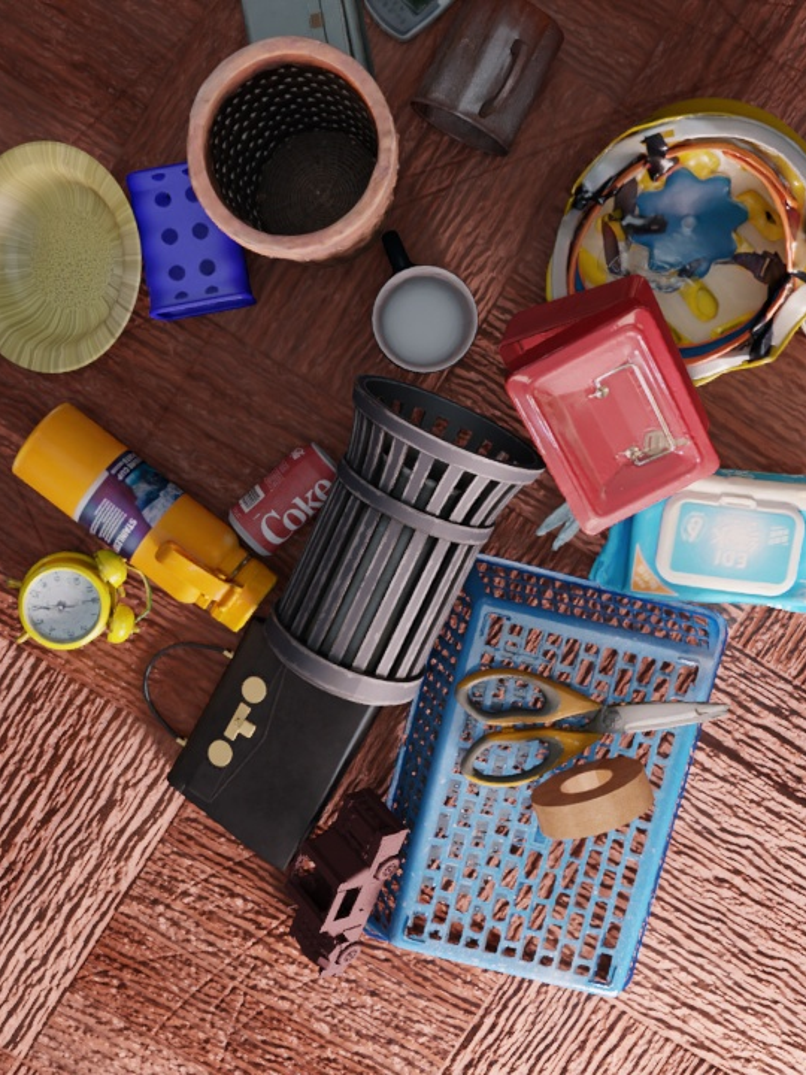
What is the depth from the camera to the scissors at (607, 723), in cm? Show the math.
Edges: (470, 716), (727, 705)
True size across the line of sight ≈ 20.9 cm
Apparent size = √((727 − 470)² + (716 − 705)²) = 257 px
Focal length ≈ 1370 px
Depth = focal length × true size ÷ apparent size = 1370 × 20.9 ÷ 257 = 111.4 cm
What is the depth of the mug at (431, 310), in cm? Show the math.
Edges: (396, 231), (396, 365)
True size across the line of sight ≈ 11.0 cm
Apparent size = 365 − 231 = 134 px
Depth = focal length × true size ÷ apparent size = 1370 × 11.0 ÷ 134 = 112.5 cm
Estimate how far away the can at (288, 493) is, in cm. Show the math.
Edges: (240, 540), (331, 458)
True size across the line of sight ≈ 10.4 cm
Apparent size = √((331 − 240)² + (540 − 458)²) = 122 px
Depth = focal length × true size ÷ apparent size = 1370 × 10.4 ÷ 122 = 116.8 cm
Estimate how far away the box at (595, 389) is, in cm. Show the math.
Edges: (560, 297), (651, 504)
True size across the line of sight ≈ 17.8 cm
Apparent size = √((651 − 560)² + (504 − 297)²) = 226 px
Depth = focal length × true size ÷ apparent size = 1370 × 17.8 ÷ 226 = 107.9 cm
